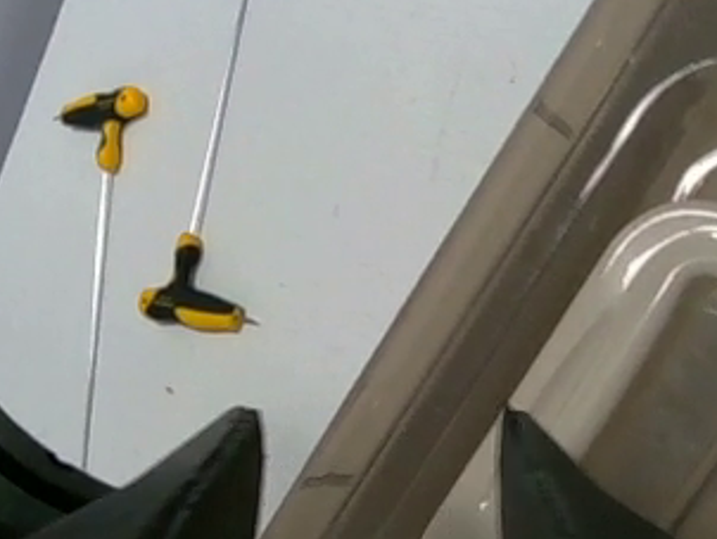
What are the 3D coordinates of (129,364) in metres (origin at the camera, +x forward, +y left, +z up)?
(0.591, 0.143, -0.060)

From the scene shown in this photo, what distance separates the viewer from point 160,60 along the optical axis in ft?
2.066

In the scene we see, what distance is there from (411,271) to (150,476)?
0.369m

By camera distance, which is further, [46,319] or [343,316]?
[46,319]

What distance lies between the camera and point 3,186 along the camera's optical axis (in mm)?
710

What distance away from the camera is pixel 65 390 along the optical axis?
2.047 ft

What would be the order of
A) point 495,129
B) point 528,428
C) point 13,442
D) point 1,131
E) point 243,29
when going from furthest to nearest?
1. point 1,131
2. point 243,29
3. point 495,129
4. point 13,442
5. point 528,428

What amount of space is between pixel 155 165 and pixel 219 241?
8.3 cm

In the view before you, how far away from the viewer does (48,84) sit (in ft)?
2.301

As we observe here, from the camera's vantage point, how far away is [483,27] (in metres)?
0.481

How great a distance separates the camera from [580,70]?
21.3cm

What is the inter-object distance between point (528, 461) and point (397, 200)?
378 millimetres

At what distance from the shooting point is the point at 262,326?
53.0 centimetres

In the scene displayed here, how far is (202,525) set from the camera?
10.6cm

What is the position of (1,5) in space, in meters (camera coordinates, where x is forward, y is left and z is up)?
(0.724, 0.266, 0.196)

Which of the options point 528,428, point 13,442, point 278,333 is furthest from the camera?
point 278,333

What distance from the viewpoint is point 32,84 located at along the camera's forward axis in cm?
75.8

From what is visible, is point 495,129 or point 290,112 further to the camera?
point 290,112

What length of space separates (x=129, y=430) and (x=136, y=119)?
206mm

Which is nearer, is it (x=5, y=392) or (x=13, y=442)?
(x=13, y=442)

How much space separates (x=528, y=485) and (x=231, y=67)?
0.509 metres

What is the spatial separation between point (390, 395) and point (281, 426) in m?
0.294

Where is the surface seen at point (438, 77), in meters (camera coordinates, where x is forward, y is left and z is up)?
(0.491, -0.042, 0.100)
